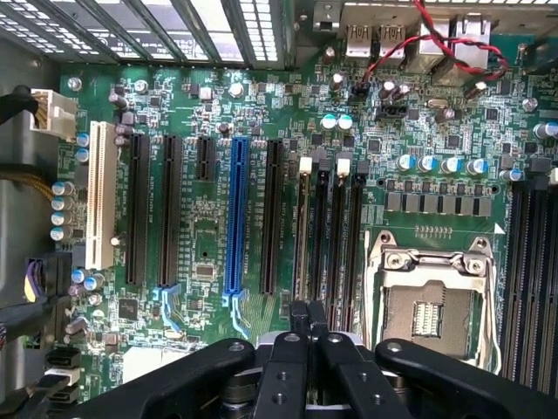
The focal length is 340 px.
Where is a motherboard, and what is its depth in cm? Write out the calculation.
Location: (227, 195)
Edge pixels: (52, 233), (511, 202)
Size in the image = sqrt((511 - 52)^2 + (233 - 202)^2) = 460 px
True size: about 27.3 cm
Distance = focal length * true size / size in the image = 340 * 27.3 / 460 = 20.2 cm
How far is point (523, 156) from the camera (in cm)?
19.7
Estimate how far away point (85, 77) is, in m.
0.208
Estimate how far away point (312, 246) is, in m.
0.203
